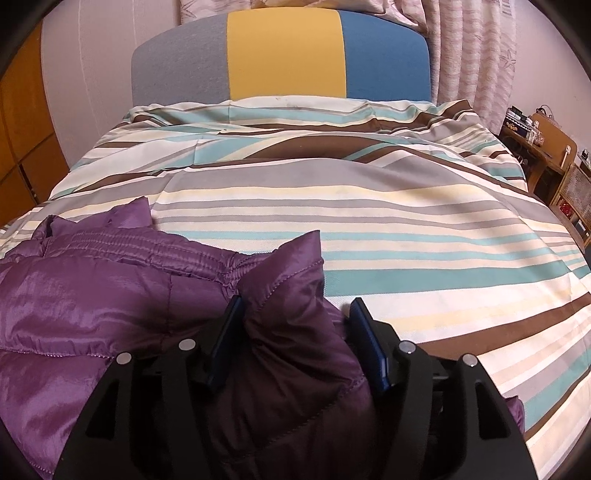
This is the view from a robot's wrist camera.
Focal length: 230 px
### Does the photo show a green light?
No.

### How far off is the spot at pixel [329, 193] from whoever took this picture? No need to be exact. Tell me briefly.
The camera is 19 cm from the spot at pixel [329, 193].

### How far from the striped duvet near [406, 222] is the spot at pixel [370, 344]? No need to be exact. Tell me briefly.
About 12 cm, straight-line.

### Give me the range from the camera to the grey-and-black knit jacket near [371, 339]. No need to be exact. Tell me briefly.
I can't tell, because I don't see any grey-and-black knit jacket.

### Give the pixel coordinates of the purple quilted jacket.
[111, 288]

